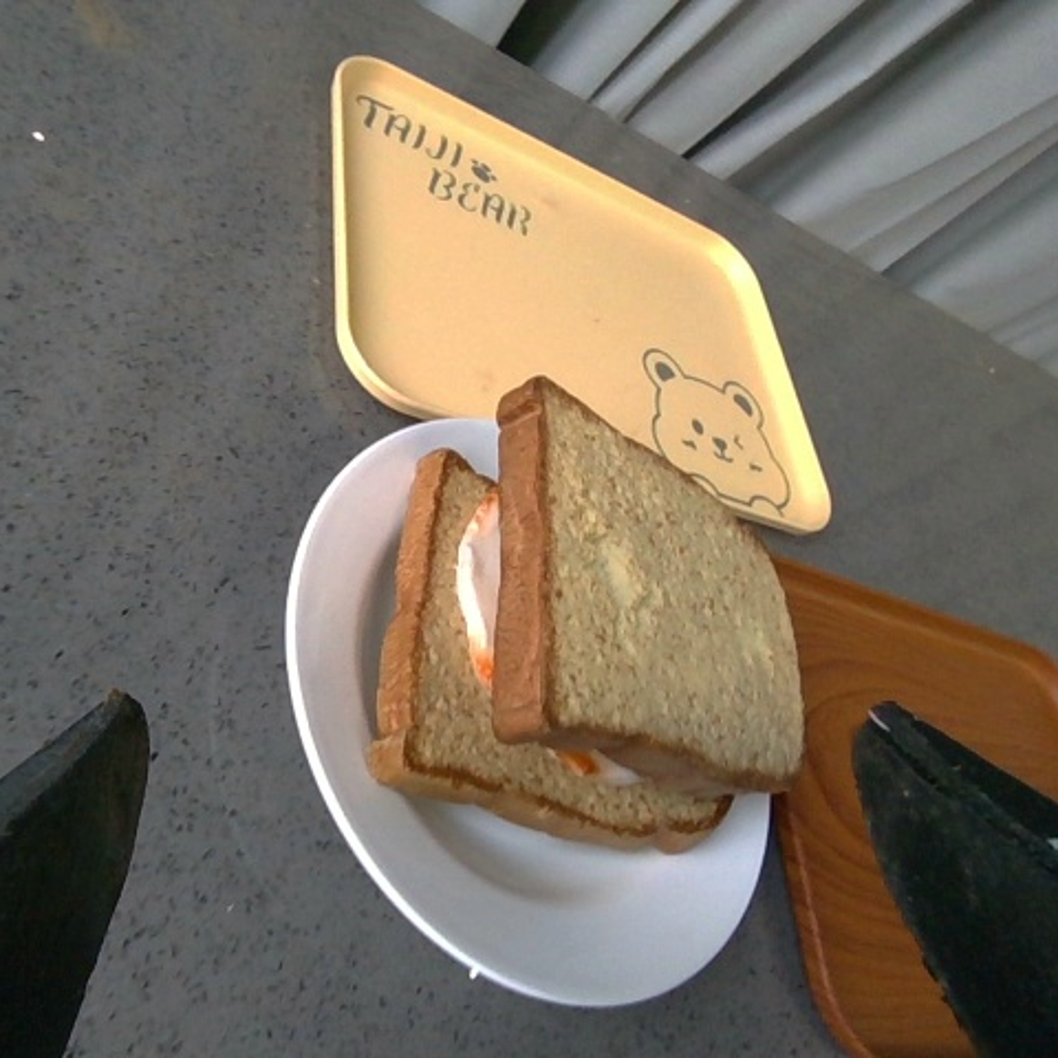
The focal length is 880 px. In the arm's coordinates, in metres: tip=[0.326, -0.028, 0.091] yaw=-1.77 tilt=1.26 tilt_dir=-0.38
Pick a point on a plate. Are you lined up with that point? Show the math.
Plate: pixel (558, 920)
Going straight down, the gripper lands at: (107, 995)
Gap right in the image ≈ 0.121 m
Gap up in the image ≈ 0.031 m
Image right, in the arm's axes = (cos(yaw), sin(yaw)) = (cos(-1.77), sin(-1.77)) = (-0.198, -0.980)
Image up, in the arm's axes = (-sin(yaw), cos(yaw)) = (0.980, -0.198)
Move = gap right × image right + gap up × image up = 0.121 × (-0.198, -0.980) + 0.031 × (0.980, -0.198) = (0.006, -0.125) m
New position = tip + move = (0.326, -0.028) + (0.006, -0.125) = (0.332, -0.153) m
Distance to move = √(0.006² + (-0.125)²) = 0.125 m
Lined up (within 0.02 m)? 0.125 ≥ 0.02, so no
